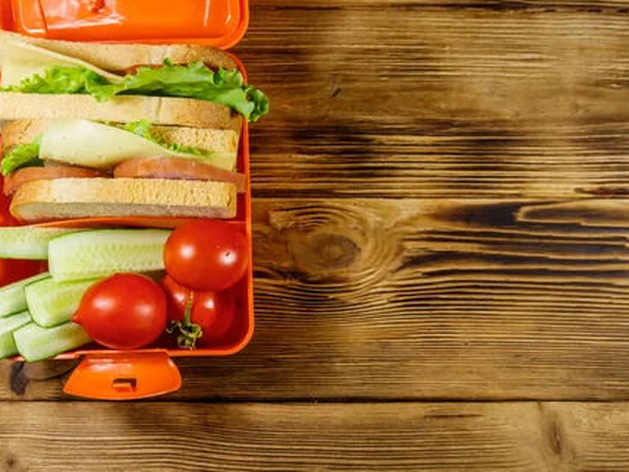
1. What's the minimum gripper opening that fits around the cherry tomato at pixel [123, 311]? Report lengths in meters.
about 0.035 meters
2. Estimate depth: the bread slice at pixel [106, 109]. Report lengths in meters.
about 0.561 meters
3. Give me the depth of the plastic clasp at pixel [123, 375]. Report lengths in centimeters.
about 54.7 centimeters
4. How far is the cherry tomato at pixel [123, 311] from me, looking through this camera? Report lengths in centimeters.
about 53.7 centimeters
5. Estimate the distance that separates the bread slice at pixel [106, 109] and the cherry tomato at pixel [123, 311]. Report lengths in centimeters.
about 9.6 centimeters
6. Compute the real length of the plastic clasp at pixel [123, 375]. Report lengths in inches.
about 2.0 inches
